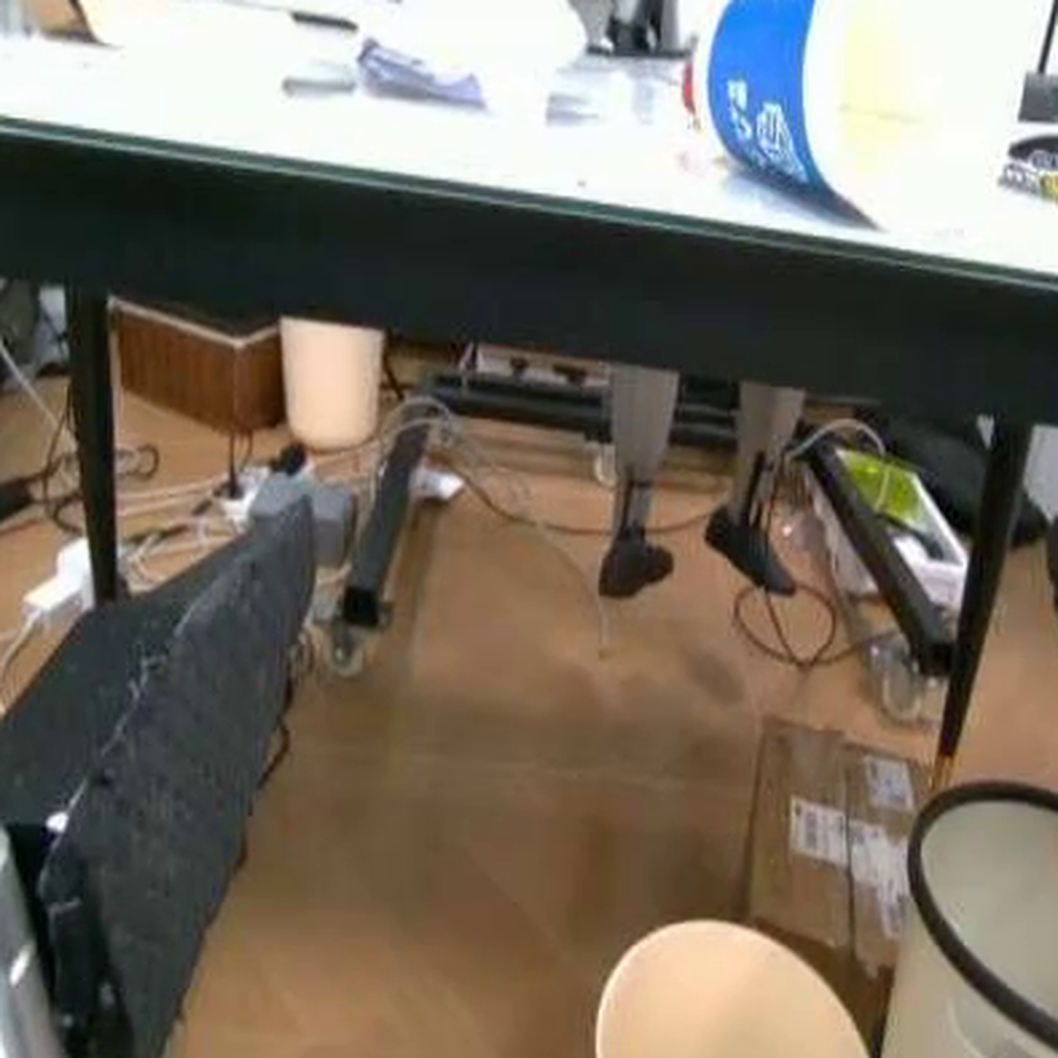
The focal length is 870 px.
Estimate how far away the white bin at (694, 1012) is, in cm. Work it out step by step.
Physical span: about 21.1 cm
Opposite edges: (600, 1012), (844, 1012)
Span in the image = 844 - 600 = 244 px
Depth = focal length * physical span / span in the image = 870 * 21.1 / 244 = 75.2 cm
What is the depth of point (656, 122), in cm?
43.1
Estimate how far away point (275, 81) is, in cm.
38.5
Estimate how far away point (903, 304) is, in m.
0.305
